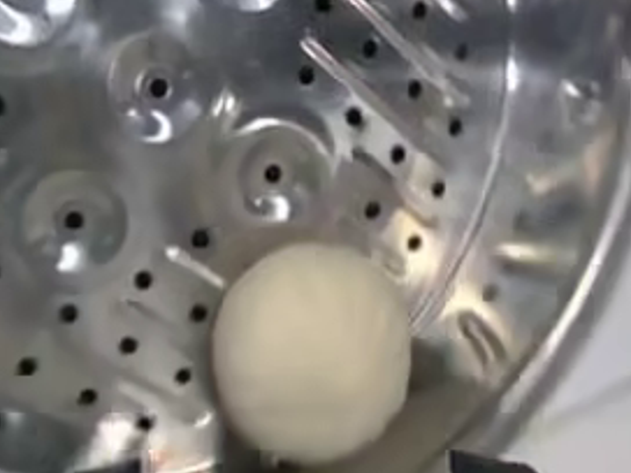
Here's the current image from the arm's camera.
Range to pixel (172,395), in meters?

Looks like 0.276 m.

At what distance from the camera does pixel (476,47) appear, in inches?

Estimated at 12.0 in.

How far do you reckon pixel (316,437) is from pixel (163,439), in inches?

I get 2.4 in.

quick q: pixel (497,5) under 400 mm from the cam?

yes

